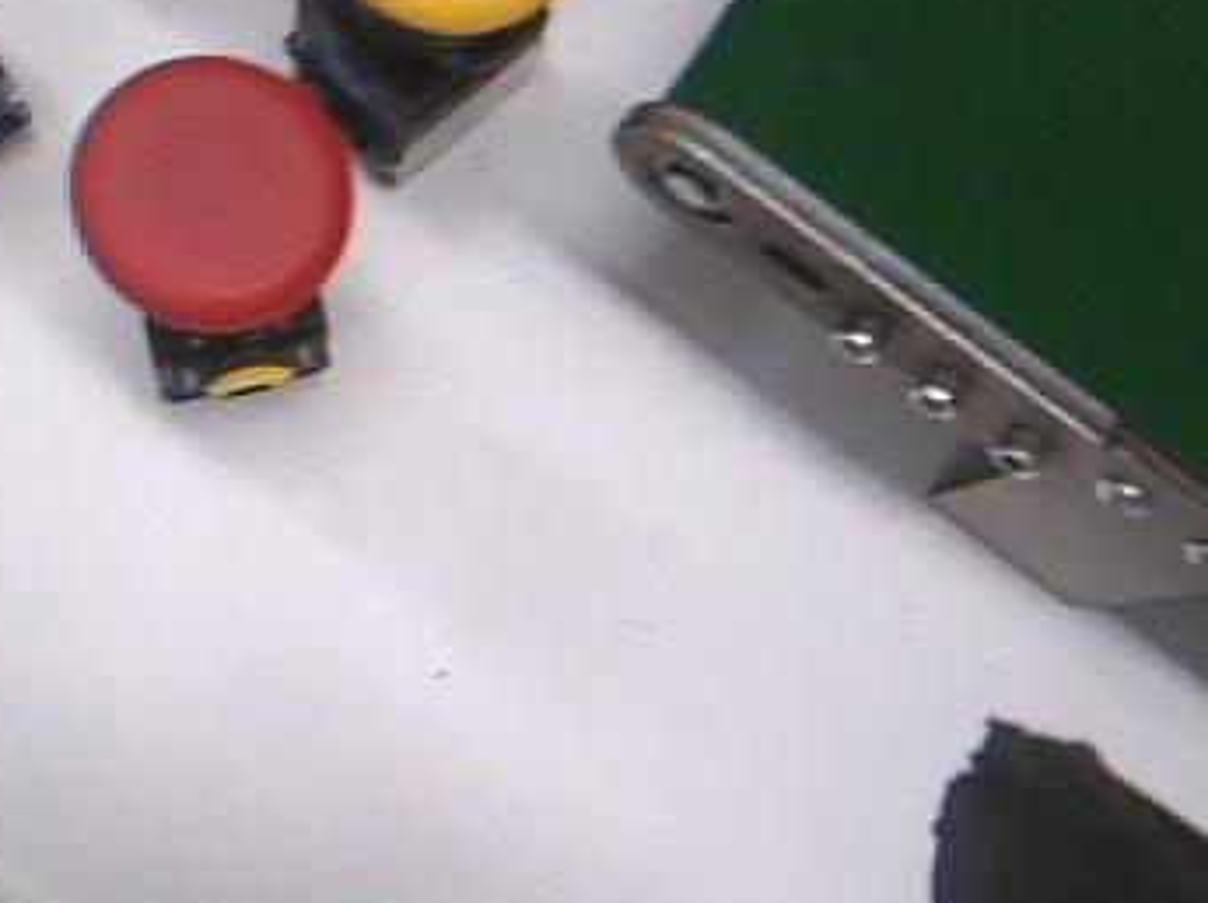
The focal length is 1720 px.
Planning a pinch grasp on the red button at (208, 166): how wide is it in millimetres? 37
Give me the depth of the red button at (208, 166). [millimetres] 233
